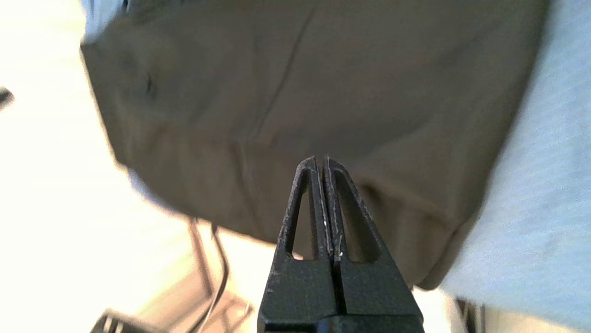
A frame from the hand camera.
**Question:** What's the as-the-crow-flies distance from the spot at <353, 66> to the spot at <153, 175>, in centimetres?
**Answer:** About 40.9cm

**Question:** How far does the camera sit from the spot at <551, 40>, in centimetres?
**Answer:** About 19.0cm

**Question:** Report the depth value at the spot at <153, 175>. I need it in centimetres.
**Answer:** About 51.5cm

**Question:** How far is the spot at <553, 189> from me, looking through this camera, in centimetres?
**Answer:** About 21.1cm

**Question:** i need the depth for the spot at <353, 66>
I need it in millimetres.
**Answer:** About 247mm

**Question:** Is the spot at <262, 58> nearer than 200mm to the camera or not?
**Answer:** No

